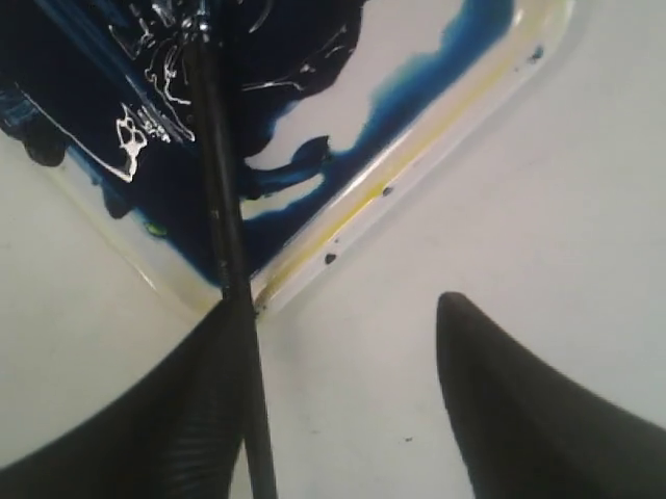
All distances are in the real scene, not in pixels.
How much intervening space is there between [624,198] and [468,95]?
6.7 centimetres

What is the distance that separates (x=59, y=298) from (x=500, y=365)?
0.218 meters

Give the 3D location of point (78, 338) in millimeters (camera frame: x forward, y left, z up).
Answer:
(243, 119, -53)

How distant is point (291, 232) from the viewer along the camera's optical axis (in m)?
0.213

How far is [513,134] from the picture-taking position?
0.192 meters

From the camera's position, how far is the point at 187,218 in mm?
208

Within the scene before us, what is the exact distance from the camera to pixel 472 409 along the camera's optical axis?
9.5cm

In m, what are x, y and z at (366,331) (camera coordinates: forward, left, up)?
(0.212, -0.014, -0.043)

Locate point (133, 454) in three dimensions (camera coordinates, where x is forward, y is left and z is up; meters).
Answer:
(0.076, 0.029, -0.034)

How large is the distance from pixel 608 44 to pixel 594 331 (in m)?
0.104

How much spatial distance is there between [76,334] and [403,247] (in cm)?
15.9

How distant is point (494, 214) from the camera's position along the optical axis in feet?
0.644

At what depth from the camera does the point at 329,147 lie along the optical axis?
200mm

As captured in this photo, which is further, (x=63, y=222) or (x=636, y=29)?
(x=63, y=222)

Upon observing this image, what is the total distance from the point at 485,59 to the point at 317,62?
0.202 feet

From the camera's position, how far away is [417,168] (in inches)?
7.87

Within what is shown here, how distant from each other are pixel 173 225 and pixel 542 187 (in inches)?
5.73

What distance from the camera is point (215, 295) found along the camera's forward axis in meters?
0.214

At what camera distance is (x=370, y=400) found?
21.5 cm
